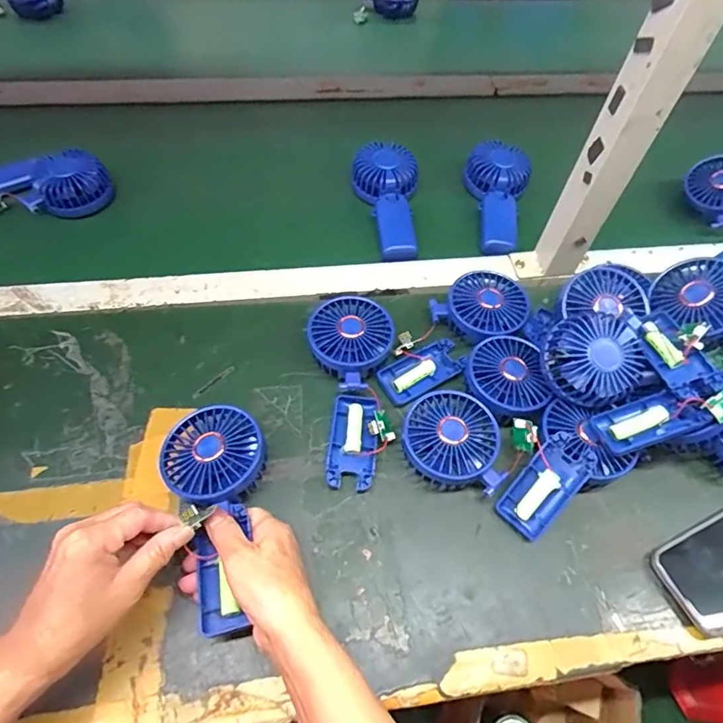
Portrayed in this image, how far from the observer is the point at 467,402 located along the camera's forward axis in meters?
0.486

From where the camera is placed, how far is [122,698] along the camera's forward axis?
383 mm

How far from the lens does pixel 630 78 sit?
428 mm

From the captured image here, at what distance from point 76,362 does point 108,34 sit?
73.0cm

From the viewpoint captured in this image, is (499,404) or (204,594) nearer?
(204,594)

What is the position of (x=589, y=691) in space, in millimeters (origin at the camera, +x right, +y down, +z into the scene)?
(342, 495, 769)

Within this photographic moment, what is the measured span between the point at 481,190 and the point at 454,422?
1.182ft

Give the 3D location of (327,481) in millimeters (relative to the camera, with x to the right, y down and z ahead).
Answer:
(-31, 110, 471)

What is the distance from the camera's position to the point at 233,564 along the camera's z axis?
1.222 ft

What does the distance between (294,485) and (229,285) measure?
0.247m

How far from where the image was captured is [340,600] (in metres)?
0.426

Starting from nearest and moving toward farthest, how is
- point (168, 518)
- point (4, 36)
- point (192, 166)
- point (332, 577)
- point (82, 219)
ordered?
point (168, 518)
point (332, 577)
point (82, 219)
point (192, 166)
point (4, 36)

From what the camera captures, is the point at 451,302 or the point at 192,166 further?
the point at 192,166

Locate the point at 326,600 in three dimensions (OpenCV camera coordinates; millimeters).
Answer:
(-29, 197, 425)

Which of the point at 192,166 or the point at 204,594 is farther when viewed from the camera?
the point at 192,166

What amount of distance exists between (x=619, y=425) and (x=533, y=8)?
100.0 centimetres

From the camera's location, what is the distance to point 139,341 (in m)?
0.551

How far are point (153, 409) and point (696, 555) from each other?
20.40 inches

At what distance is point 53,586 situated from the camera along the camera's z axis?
1.112 feet

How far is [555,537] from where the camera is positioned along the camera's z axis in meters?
0.462

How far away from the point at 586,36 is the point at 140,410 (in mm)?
1217

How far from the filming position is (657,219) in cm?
72.4

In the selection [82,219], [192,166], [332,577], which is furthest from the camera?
[192,166]
